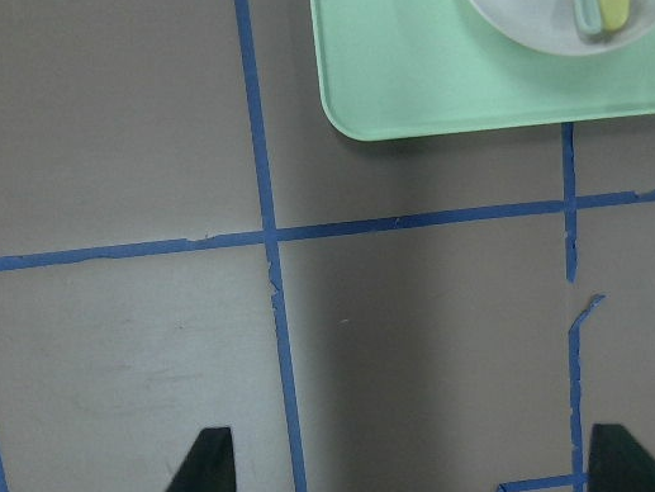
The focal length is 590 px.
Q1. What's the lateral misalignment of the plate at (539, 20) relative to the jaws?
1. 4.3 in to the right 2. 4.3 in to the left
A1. 1

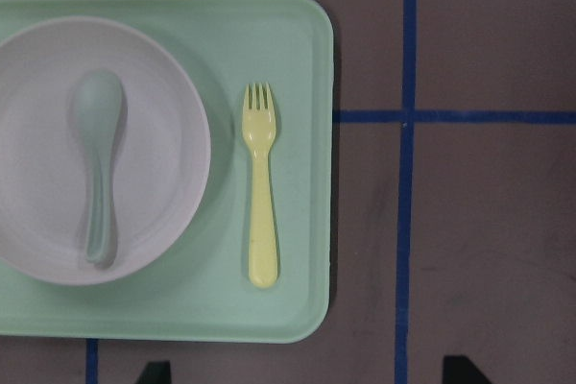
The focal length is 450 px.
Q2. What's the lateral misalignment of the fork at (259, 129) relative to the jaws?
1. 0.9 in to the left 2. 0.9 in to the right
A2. 1

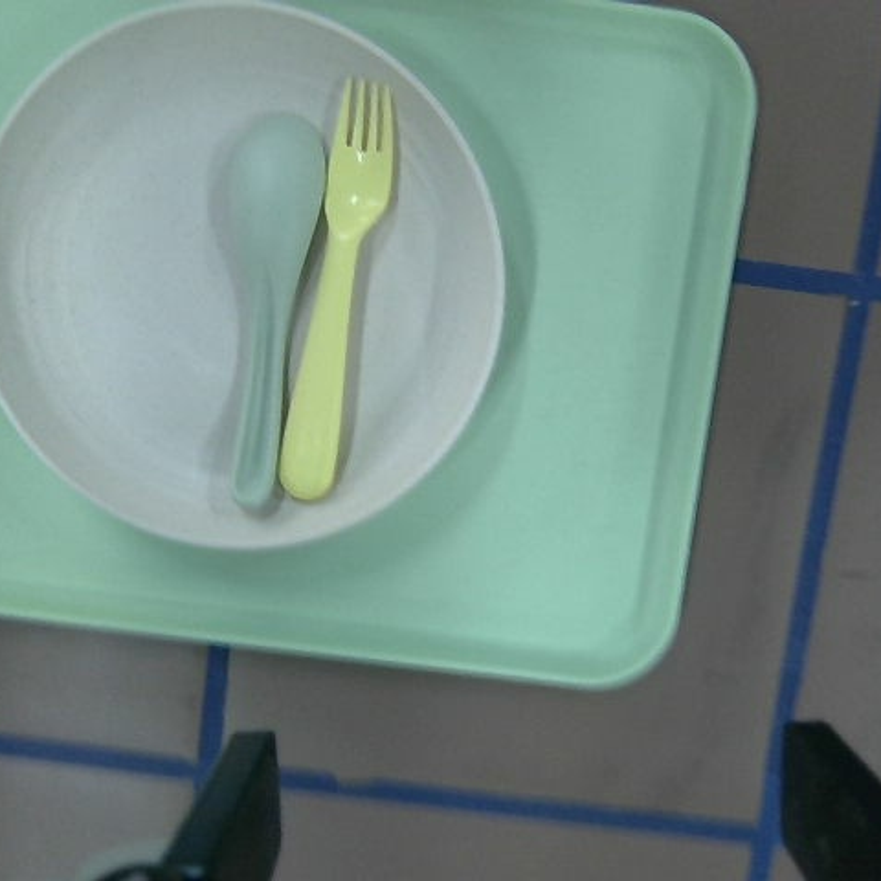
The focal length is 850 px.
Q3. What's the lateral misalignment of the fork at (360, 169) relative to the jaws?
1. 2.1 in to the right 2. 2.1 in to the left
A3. 2

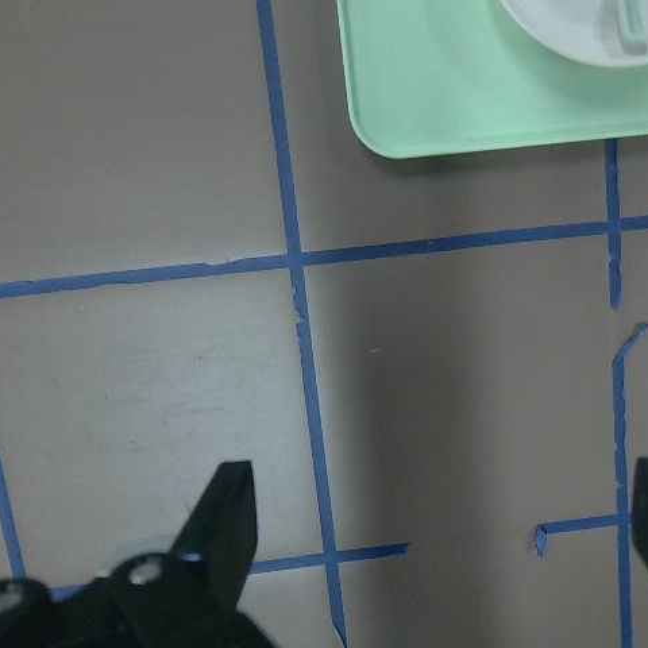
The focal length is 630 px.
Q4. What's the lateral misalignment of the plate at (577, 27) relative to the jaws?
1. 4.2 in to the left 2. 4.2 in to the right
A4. 2

